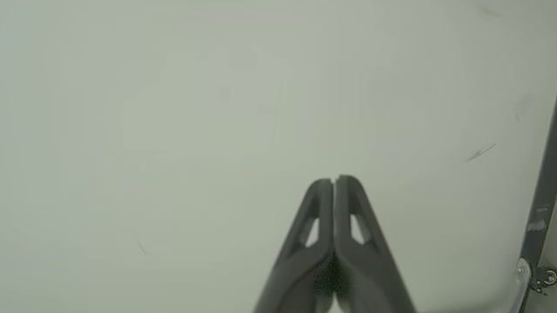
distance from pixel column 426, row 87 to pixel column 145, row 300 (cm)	74.5
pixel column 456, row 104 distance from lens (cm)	74.2
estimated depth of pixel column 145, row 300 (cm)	98.2
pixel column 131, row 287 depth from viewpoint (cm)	95.5
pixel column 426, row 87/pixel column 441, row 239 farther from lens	pixel column 441, row 239
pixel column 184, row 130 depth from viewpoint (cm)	74.6
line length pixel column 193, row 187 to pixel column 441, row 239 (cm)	54.3
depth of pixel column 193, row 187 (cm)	81.3
